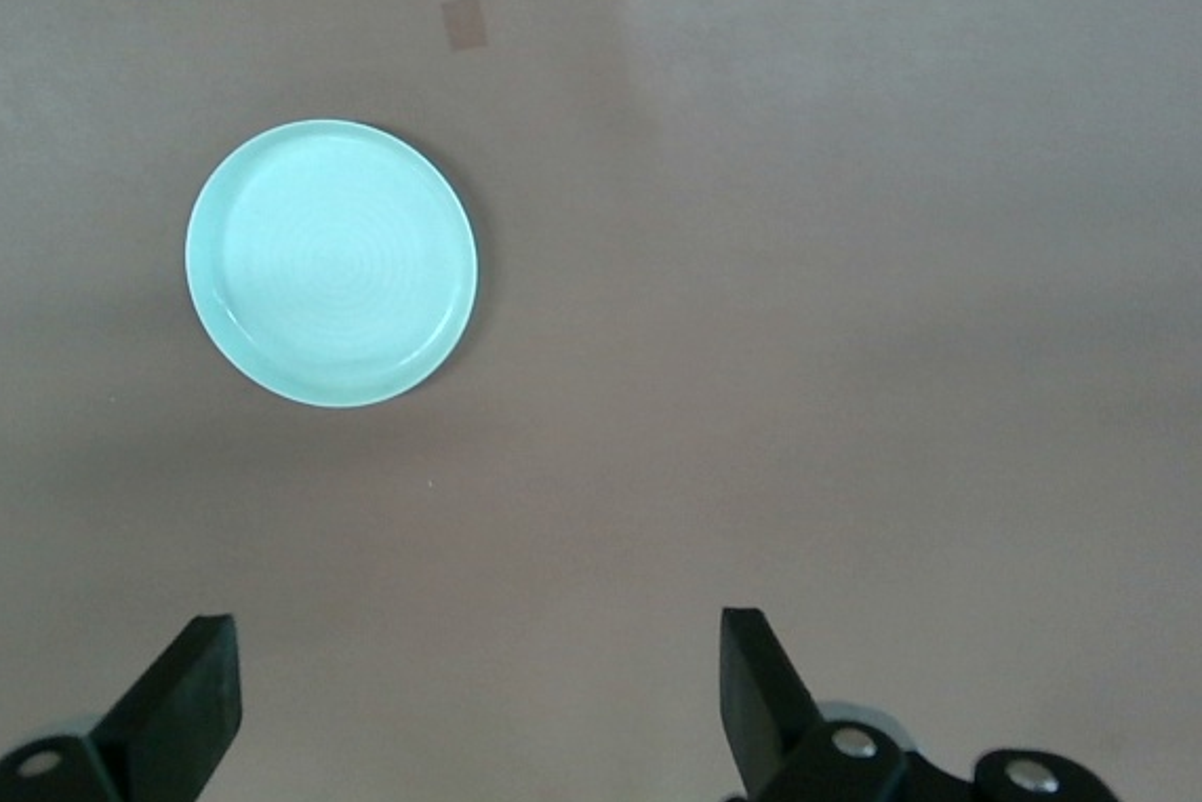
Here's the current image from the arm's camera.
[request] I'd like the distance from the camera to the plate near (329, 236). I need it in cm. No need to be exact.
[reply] 53
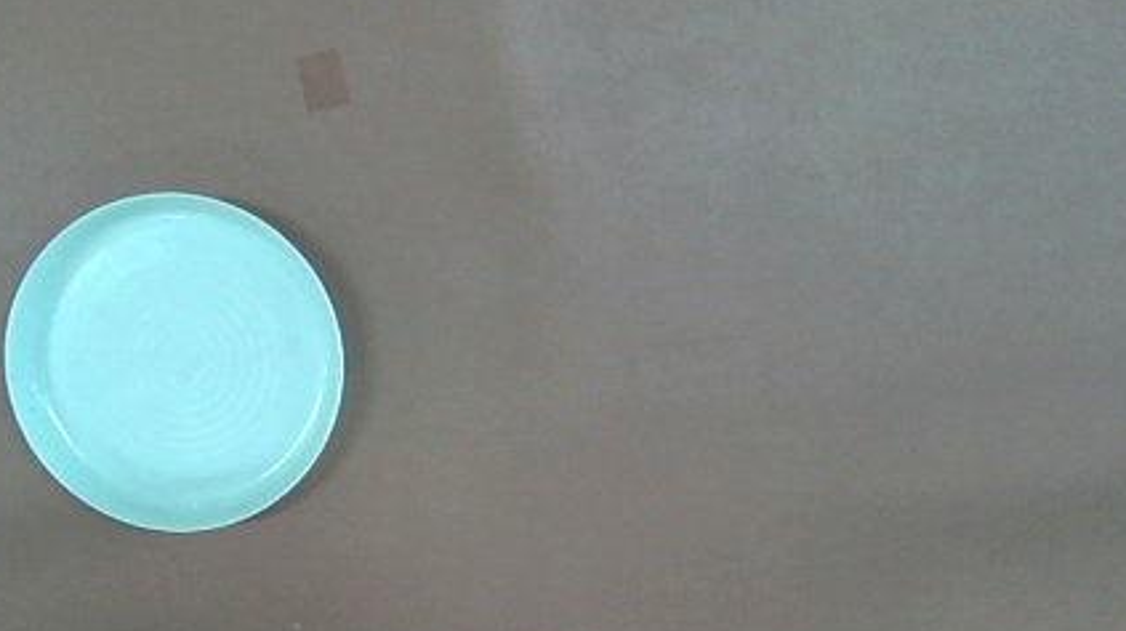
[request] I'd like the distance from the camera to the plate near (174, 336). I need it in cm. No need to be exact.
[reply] 57
